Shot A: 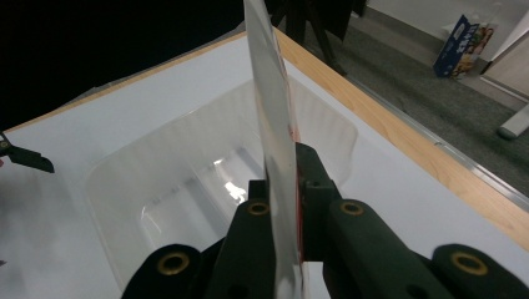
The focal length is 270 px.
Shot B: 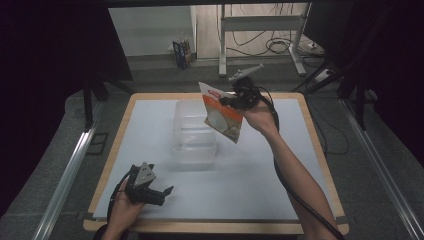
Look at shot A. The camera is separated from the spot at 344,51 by 153cm.
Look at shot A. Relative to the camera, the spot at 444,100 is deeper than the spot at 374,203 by 97cm.
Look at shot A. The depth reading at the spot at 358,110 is 42cm.
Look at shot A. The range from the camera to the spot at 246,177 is 34cm.
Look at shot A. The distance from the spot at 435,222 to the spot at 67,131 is 49cm.
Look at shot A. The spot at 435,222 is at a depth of 30cm.
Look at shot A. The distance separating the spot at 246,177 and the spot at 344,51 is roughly 141cm.
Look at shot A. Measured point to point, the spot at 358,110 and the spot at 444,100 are 112cm apart.
